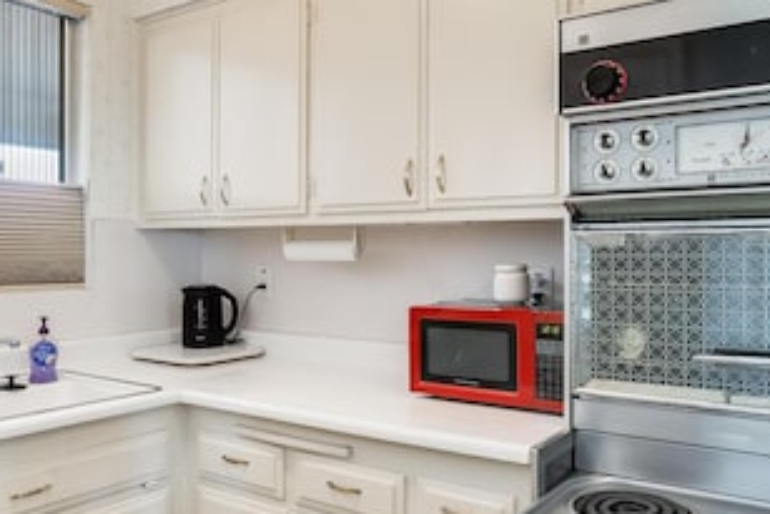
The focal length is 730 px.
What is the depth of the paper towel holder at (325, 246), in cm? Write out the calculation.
Edge pixels: (281, 244), (359, 244)
Physical size ≈ 27.7 cm
Size in the image = 359 - 281 = 78 px
Distance = focal length * physical size / size in the image = 730 * 27.7 / 78 = 259.2 cm
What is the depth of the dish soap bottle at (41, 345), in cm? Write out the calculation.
Edge pixels: (43, 315), (43, 384)
Physical size ≈ 23.2 cm
Size in the image = 384 - 315 = 69 px
Distance = focal length * physical size / size in the image = 730 * 23.2 / 69 = 245.4 cm
